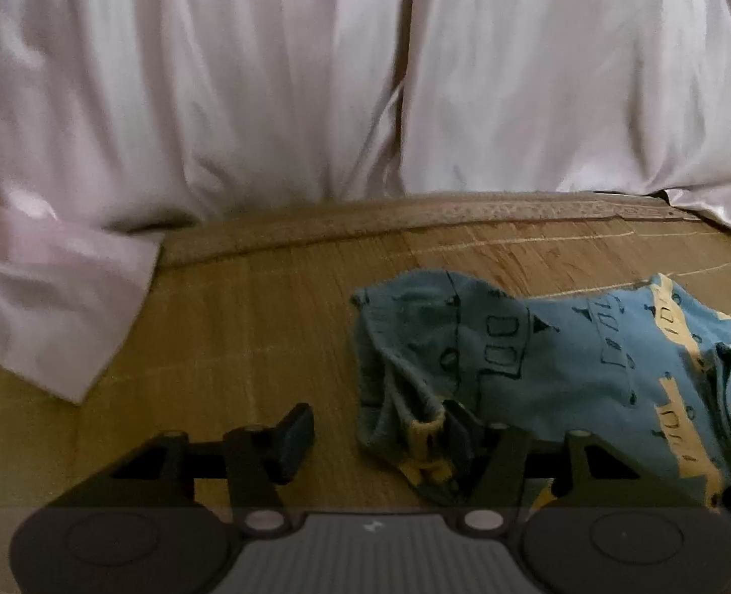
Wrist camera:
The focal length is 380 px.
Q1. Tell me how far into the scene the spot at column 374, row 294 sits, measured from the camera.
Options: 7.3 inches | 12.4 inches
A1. 7.3 inches

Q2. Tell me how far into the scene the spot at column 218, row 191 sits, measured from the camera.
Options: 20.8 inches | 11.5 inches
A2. 11.5 inches

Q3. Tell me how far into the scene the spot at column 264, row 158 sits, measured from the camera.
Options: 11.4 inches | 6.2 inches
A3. 11.4 inches

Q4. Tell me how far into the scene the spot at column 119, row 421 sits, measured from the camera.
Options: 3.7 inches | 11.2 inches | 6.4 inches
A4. 6.4 inches

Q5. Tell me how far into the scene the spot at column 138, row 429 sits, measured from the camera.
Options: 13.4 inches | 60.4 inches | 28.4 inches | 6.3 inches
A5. 6.3 inches

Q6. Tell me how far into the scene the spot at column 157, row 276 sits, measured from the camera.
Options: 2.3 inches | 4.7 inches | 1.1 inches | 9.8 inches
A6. 9.8 inches

